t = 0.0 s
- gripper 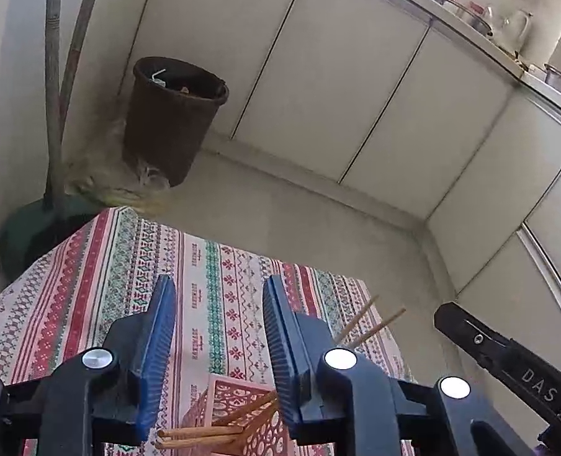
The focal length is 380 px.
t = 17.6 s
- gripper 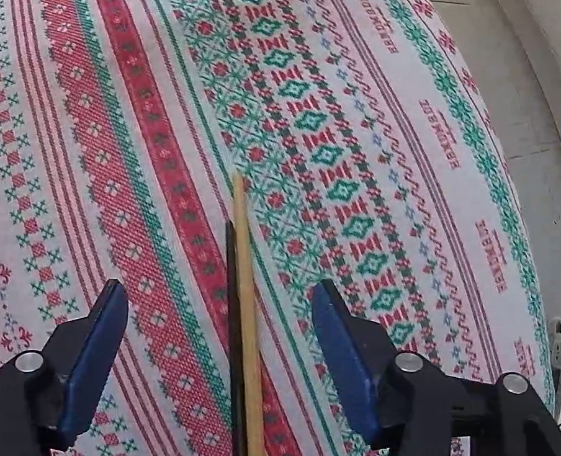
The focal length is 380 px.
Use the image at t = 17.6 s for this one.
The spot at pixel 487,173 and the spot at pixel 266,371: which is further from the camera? the spot at pixel 487,173
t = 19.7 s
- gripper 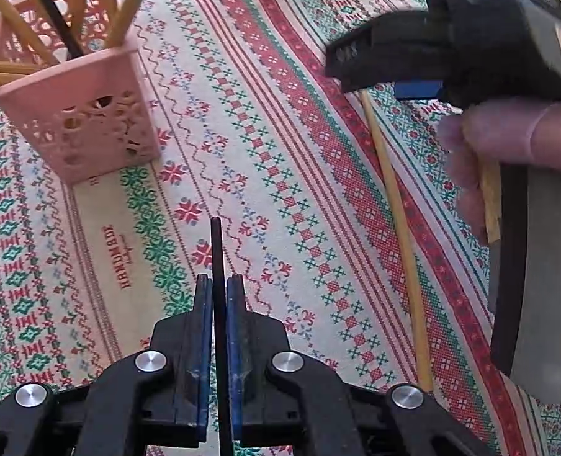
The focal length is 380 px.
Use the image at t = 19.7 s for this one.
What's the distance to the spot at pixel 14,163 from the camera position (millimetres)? 217 mm
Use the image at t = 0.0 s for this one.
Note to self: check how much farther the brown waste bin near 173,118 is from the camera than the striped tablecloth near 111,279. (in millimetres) 439 mm
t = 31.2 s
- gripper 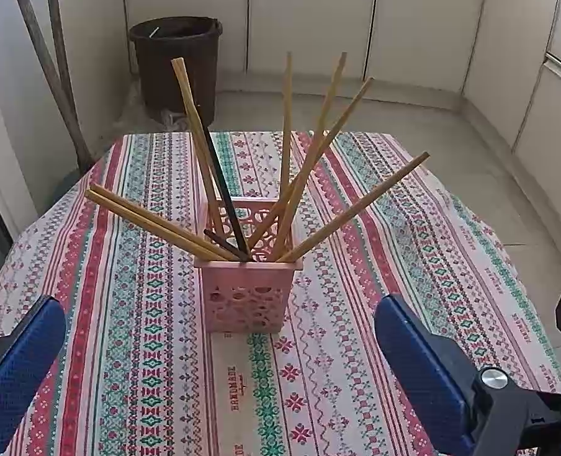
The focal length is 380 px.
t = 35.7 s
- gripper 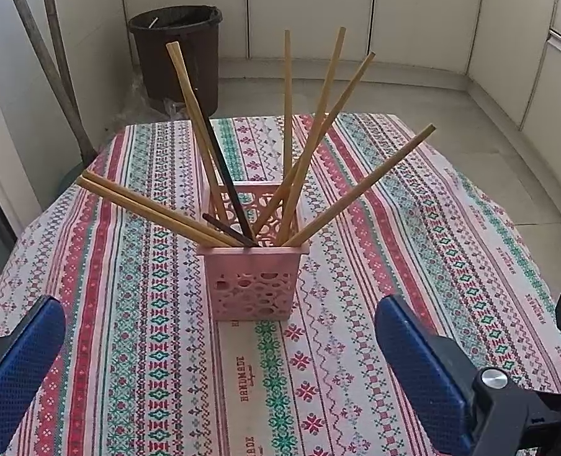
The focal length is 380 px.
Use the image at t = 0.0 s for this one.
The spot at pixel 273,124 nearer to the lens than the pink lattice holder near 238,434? no
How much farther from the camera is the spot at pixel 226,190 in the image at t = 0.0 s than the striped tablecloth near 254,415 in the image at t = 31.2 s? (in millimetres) 874 mm
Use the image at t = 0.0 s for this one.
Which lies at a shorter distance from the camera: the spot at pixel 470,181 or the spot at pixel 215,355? the spot at pixel 215,355
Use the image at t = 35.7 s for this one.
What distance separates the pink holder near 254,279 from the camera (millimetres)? 286 mm
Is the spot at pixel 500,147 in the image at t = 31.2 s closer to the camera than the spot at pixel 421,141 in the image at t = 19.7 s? no
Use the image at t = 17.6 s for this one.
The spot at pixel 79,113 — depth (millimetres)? 152 mm
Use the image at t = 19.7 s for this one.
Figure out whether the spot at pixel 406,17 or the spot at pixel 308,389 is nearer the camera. the spot at pixel 308,389
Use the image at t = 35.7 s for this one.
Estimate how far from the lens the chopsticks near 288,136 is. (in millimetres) 296 mm
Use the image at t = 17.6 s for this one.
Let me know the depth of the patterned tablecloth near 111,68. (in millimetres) 154 mm
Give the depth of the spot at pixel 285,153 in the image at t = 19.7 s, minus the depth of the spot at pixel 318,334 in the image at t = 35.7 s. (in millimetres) -89 mm
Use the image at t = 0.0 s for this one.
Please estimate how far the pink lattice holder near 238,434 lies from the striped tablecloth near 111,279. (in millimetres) 246 mm
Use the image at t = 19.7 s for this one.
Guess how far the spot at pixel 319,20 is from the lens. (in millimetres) 286 mm
